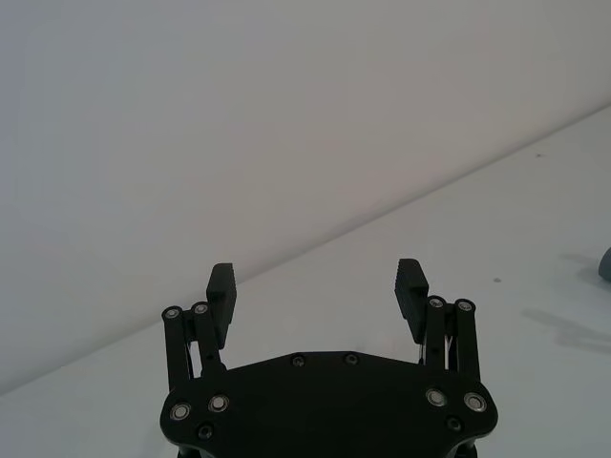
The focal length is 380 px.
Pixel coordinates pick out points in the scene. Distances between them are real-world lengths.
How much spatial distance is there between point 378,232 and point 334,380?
329mm

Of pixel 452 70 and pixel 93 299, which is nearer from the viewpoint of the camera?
pixel 93 299

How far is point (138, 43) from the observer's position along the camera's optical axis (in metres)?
0.279

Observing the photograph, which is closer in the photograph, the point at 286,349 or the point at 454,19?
the point at 286,349

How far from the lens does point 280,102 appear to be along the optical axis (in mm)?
354

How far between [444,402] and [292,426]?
39 mm

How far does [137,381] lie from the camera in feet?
0.947

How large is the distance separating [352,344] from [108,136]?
247 mm

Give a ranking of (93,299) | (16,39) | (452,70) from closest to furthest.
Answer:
(16,39)
(93,299)
(452,70)

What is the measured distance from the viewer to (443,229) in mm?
402

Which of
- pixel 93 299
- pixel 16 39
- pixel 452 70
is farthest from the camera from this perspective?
pixel 452 70

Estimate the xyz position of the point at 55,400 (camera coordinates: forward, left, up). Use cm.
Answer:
(28.4, 19.0, -13.0)

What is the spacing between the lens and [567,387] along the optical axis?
233mm

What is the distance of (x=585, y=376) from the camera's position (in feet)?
0.783

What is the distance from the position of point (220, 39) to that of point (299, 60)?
0.077 m

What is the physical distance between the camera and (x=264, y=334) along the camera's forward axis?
0.308m

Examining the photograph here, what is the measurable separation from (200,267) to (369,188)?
0.217 m

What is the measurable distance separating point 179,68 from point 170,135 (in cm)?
5.4

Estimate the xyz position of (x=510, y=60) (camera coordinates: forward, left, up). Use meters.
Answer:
(0.496, -0.275, 0.227)

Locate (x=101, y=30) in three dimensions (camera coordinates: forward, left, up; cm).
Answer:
(26.4, 14.4, 14.3)

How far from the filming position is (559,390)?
0.233m

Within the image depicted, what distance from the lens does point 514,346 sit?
0.263m
